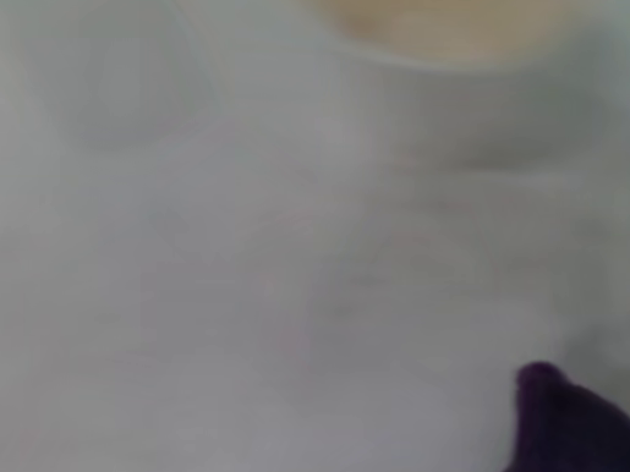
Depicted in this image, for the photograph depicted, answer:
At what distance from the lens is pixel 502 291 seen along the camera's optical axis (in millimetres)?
273

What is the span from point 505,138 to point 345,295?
0.085m

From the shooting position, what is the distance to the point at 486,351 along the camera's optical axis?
0.887ft

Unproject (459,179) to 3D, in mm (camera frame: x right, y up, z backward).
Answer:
(55, 22, -283)

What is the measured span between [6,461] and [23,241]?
8.4cm

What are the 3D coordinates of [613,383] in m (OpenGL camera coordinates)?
(0.106, -0.052, -0.262)

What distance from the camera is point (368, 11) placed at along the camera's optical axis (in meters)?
0.302

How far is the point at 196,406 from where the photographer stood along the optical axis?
0.279 metres

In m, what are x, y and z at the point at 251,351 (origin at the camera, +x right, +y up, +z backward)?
(-0.024, -0.044, -0.281)

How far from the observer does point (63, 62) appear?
311 millimetres

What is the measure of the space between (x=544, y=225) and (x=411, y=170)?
0.176 feet

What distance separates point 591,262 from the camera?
10.65 inches

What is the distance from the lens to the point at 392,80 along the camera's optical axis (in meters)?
0.295

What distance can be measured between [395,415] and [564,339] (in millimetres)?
67

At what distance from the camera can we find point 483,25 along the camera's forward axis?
0.951 ft

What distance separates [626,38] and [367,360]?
0.155 metres

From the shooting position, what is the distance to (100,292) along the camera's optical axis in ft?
0.951

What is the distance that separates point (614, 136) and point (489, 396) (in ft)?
0.350
